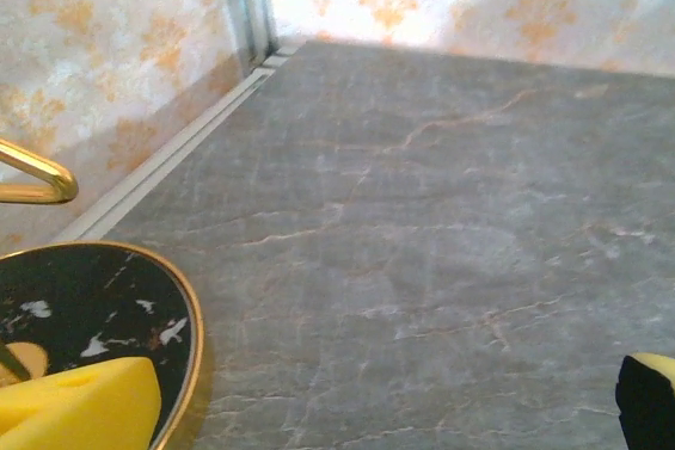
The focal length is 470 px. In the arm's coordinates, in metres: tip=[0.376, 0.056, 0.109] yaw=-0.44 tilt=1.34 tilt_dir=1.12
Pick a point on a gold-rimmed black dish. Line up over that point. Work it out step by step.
Gold-rimmed black dish: pixel (96, 314)
Going straight down, the gripper lands: below the image
Gap right in the image: about -0.123 m
Gap up in the image: about 0.077 m
Image right, in the arm's axes = (cos(yaw), sin(yaw)) = (cos(-0.44), sin(-0.44)) = (0.905, -0.426)
Image up, in the arm's axes = (-sin(yaw), cos(yaw)) = (0.426, 0.905)
Move = gap right * image right + gap up * image up = -0.123 * (0.905, -0.426) + 0.077 * (0.426, 0.905) = (-0.079, 0.122) m
New position = tip + move = (0.376, 0.056) + (-0.079, 0.122) = (0.297, 0.178) m
Length of the move = sqrt((-0.079)^2 + 0.122^2) = 0.145 m
Lined up before the move (within 0.02 m)? 0.145 >= 0.02, so no
